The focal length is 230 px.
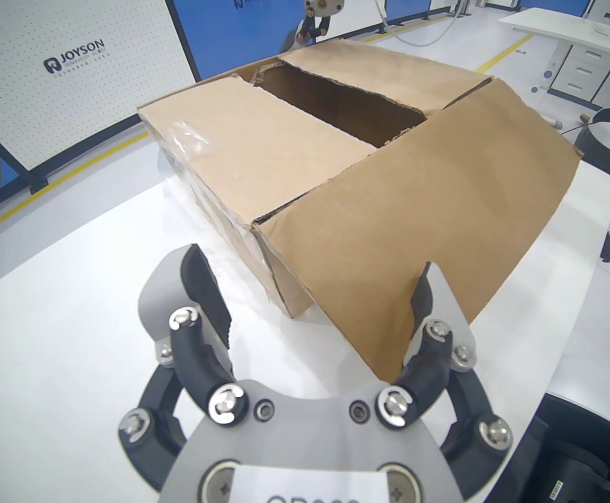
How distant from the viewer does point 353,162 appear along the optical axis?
0.529 feet

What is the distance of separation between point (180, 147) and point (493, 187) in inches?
9.80

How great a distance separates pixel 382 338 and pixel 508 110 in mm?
248

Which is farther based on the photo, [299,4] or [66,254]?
[299,4]

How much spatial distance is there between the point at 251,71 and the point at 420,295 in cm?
33.3

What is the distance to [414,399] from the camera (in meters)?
0.062

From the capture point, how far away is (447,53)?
2589 millimetres

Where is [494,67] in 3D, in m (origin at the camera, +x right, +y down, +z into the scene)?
(2.035, -2.058, 2.290)

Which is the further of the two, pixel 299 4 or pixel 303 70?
pixel 299 4

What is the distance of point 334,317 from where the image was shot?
0.378 feet

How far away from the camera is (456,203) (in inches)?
6.18

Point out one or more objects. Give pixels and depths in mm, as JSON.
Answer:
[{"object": "box", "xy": [362, 157], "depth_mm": 164}]

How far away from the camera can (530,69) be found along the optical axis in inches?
88.30

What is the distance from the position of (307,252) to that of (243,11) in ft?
9.248

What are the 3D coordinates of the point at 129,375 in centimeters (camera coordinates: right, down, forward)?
(-19.7, 13.4, 23.5)

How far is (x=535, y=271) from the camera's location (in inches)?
10.44

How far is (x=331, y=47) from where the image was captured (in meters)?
0.298

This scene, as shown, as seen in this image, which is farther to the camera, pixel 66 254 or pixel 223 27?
pixel 223 27
